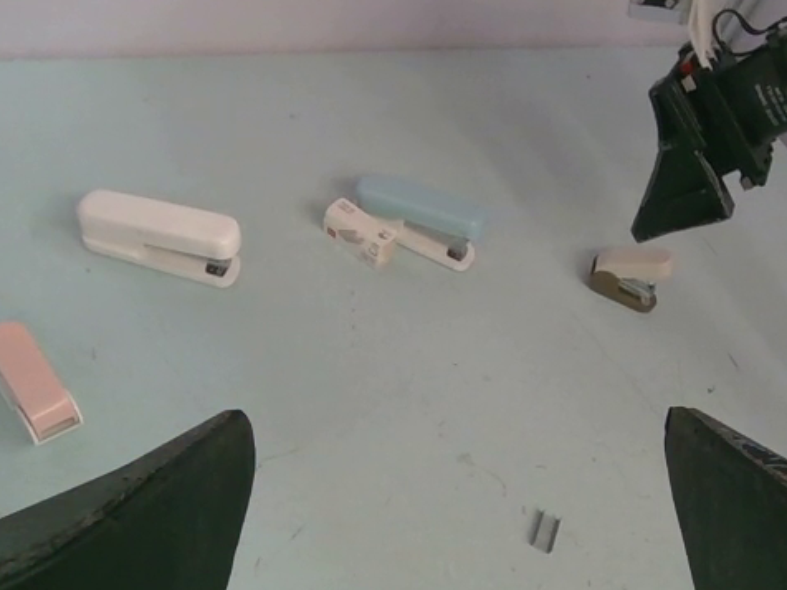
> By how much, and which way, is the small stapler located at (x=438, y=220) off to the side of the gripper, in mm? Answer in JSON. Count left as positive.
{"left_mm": 17}
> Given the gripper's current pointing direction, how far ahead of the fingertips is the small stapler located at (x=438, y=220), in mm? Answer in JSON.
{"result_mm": 336}
